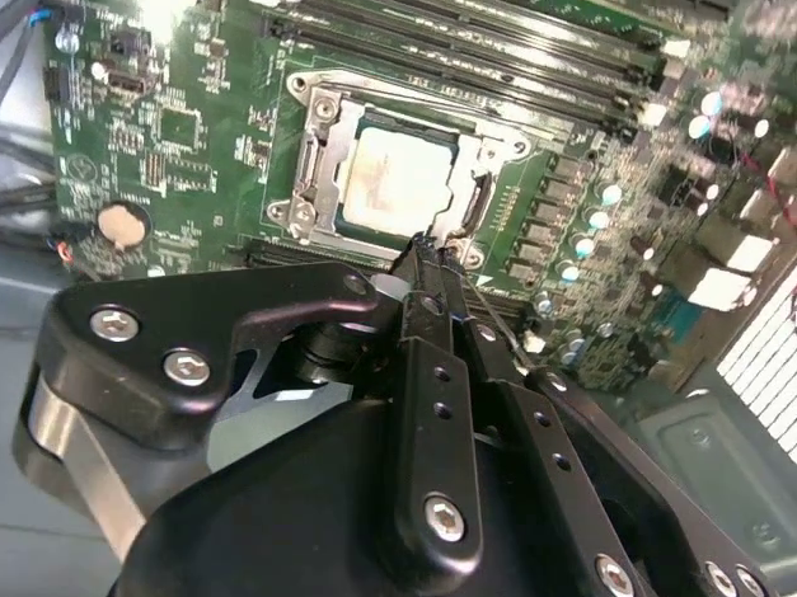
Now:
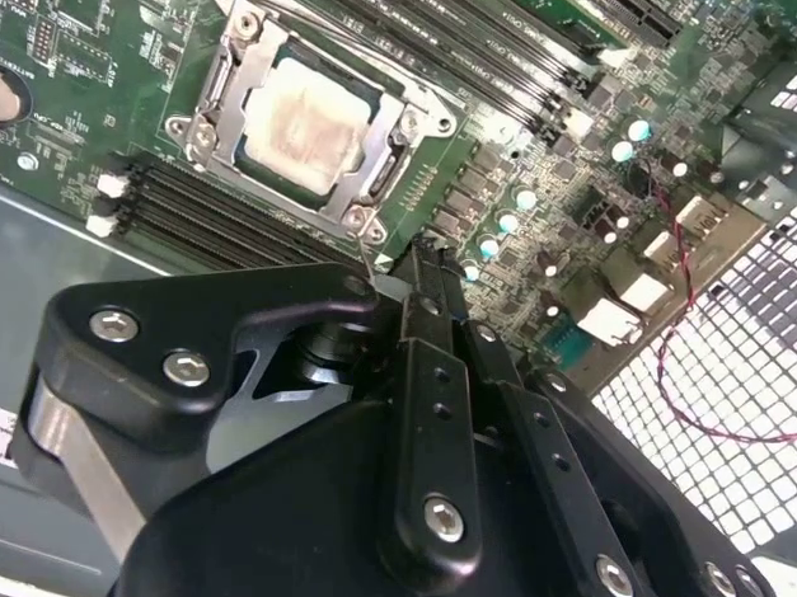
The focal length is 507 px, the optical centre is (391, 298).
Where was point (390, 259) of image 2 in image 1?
[491, 278]
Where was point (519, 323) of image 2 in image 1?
[623, 306]
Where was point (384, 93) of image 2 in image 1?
[460, 134]
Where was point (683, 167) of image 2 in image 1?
[764, 124]
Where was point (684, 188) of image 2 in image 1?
[768, 142]
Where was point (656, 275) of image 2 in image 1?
[756, 231]
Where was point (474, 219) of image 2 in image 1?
[563, 223]
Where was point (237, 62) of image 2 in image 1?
[322, 143]
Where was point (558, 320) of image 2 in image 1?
[663, 296]
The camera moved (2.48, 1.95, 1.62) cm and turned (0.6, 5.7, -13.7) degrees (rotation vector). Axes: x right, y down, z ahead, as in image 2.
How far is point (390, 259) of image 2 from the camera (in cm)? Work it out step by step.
Match in image 1: (491, 278)
Lens distortion: small
Without the rotation = (491, 278) rotated by (-0.6, -5.7, 13.7) degrees = (441, 301)
Disparity in x = 441 - 390 = 51 px
Pixels from centre = 441 - 391 = 50 px
Depth = (focal length · move right - pixels from centre · move ahead) / disparity = (507 · 2.48 - 50 · 1.62) / 51 = (1257.36 - 81) / 51 = 1176.36 / 51 = 23.1 cm
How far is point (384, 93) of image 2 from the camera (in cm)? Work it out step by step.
Match in image 1: (460, 134)
Lens distortion: small
Without the rotation = (460, 134) rotated by (-0.6, -5.7, 13.7) degrees = (445, 156)
Disparity in y = 156 - 93 = 63 px
Pixels from centre = 156 - 298 = -142 px
Depth = (focal length · move down - pixels from centre · move ahead) / disparity = (507 · 1.95 - (-142) · 1.62) / 63 = (988.65 - (-230.04)) / 63 = 1218.69 / 63 = 19.3 cm
